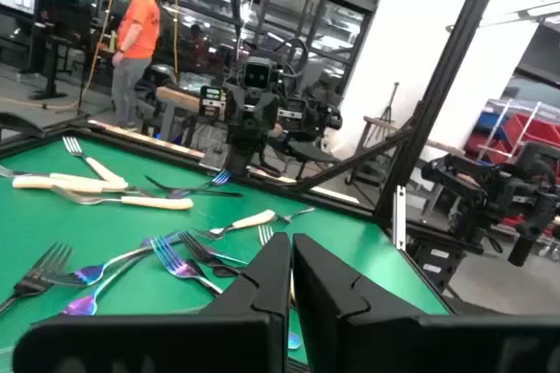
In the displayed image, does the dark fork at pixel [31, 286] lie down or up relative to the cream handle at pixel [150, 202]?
down
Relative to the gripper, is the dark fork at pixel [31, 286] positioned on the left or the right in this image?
left
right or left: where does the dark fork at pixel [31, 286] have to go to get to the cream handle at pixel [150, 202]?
right
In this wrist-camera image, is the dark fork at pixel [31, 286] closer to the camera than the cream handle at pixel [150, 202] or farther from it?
closer
